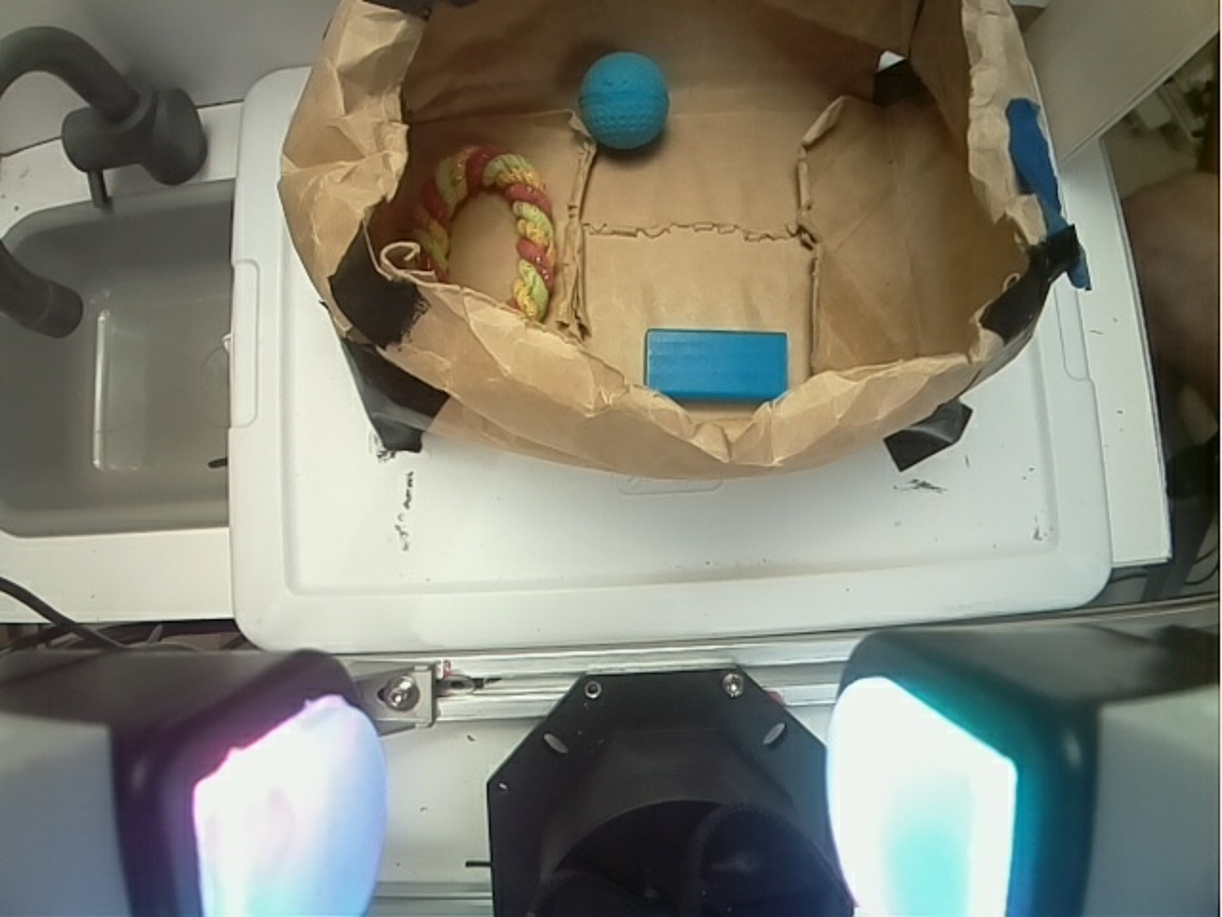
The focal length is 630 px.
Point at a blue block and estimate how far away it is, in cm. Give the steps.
Pixel: (715, 365)
Edge pixels: (646, 367), (787, 367)
Span in pixels = 787 - 646 = 141 px
Actual span: about 6.3 cm
Distance = focal length * actual span / span in pixels = 630 * 6.3 / 141 = 28.1 cm
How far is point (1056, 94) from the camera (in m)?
0.28
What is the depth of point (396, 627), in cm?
29.1
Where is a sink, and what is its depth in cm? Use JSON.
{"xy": [105, 365], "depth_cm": 34.3}
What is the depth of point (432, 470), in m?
0.30
